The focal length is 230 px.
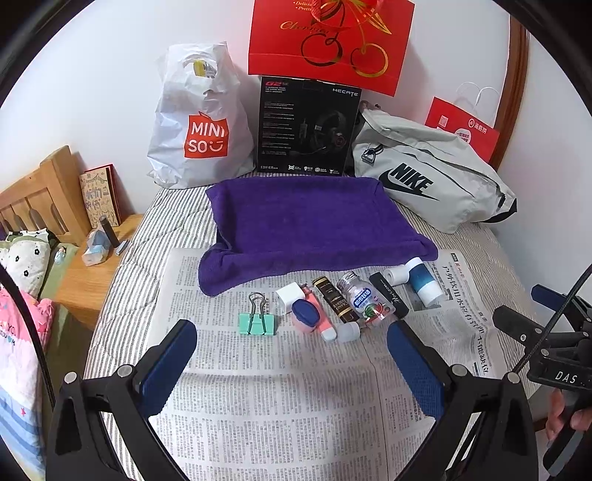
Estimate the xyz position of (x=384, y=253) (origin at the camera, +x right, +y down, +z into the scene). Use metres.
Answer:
(0.145, -0.006, 0.336)

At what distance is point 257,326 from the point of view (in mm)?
258

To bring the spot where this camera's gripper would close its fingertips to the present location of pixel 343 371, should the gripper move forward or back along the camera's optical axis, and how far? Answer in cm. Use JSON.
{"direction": "forward", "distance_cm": 9.5}

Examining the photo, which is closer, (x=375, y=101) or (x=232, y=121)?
(x=232, y=121)

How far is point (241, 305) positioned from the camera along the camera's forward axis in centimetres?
28.5

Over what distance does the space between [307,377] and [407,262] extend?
0.26m

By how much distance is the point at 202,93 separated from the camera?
0.27 m

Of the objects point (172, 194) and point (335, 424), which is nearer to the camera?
point (335, 424)

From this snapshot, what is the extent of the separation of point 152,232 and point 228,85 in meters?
0.30

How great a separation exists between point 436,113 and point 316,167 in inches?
14.85

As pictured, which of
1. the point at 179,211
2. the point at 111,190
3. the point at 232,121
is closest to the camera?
the point at 232,121

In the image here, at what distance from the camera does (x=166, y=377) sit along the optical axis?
70 millimetres

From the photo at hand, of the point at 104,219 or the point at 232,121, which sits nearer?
the point at 232,121

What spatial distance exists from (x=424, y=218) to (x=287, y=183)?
1.032 ft

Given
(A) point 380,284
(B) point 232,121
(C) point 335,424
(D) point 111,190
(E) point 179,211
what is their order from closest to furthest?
(C) point 335,424, (A) point 380,284, (B) point 232,121, (E) point 179,211, (D) point 111,190

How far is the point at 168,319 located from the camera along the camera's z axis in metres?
0.26

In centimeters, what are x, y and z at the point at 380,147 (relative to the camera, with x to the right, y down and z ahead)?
(20.4, -25.4, 45.4)

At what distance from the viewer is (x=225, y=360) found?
0.23 metres

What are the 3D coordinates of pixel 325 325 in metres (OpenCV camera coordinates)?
(0.040, 0.082, 0.264)

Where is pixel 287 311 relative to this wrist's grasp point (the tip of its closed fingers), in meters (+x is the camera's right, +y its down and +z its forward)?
(-0.006, 0.033, 0.148)

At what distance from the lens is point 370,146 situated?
18.56 inches

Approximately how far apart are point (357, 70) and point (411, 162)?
230 millimetres

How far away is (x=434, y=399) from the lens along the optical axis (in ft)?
0.19

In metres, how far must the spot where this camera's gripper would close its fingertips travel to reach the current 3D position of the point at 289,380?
0.13

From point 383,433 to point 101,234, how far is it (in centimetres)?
79.1

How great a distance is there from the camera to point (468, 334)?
0.25 meters

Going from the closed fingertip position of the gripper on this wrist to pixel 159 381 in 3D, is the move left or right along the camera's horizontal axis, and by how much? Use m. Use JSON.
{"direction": "left", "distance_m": 0.050}
